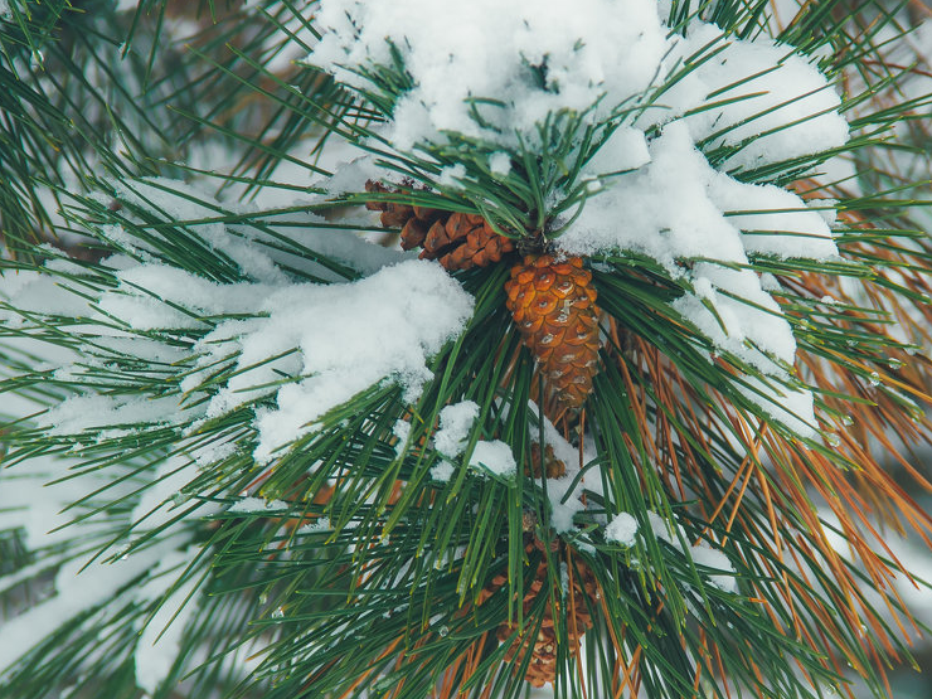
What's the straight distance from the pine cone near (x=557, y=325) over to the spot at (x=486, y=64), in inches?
roughly 3.4 in

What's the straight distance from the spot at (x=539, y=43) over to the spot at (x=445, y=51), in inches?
roughly 1.0 in

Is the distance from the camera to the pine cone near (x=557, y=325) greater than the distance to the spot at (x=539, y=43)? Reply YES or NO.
YES

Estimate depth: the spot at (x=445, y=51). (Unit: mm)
I'd say 257 mm.

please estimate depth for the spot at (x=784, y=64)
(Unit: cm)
It's about 32.6 cm away.

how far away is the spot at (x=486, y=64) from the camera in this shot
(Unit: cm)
It's roughly 26.2 cm from the lens.

